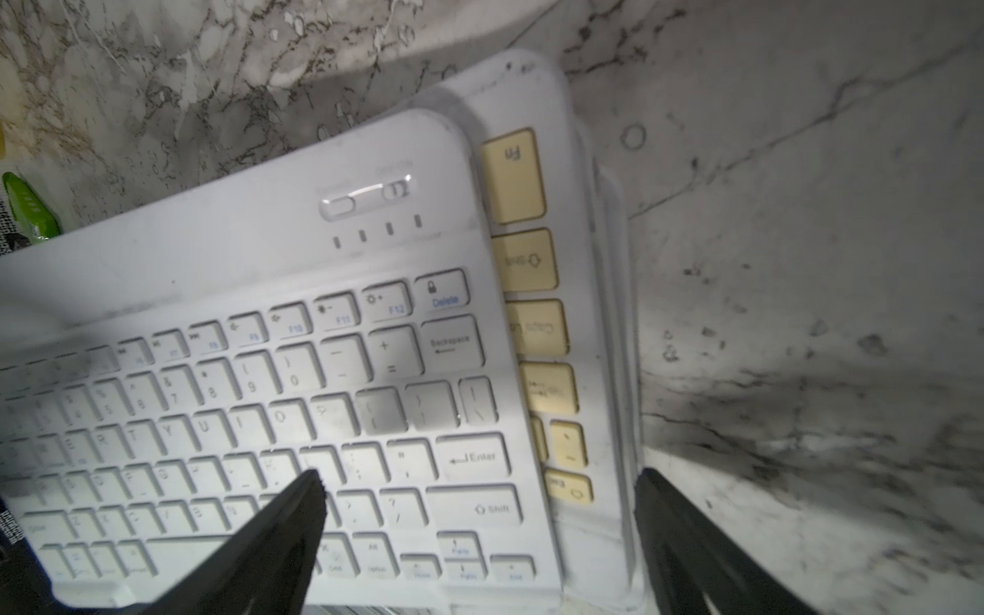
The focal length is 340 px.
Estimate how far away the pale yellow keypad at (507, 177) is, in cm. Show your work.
Real span ≈ 1.2 cm
Opposite edges: (486, 181), (540, 172)
Apparent span = √((540 − 486)² + (181 − 172)²) = 55 px
Distance = focal length × real span ÷ apparent span = 340 × 1.2 ÷ 55 = 7.4 cm
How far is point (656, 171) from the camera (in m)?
0.084
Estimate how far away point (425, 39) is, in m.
0.102
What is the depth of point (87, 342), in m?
0.126
